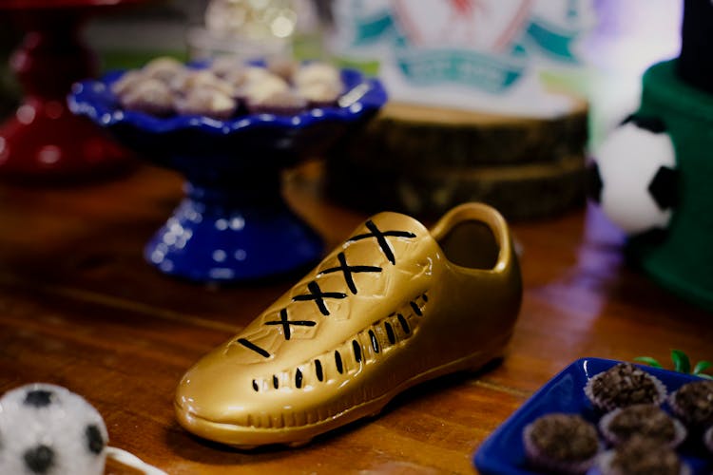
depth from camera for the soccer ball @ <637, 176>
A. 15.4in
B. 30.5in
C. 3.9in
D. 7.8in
B
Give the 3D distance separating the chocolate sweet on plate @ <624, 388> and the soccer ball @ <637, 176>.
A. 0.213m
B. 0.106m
A
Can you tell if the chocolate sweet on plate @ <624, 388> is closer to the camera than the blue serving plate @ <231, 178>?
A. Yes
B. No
A
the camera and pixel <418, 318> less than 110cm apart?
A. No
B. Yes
B
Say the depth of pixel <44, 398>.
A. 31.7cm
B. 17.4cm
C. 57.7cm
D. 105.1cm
C
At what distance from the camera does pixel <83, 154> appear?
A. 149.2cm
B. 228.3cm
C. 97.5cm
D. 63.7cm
C
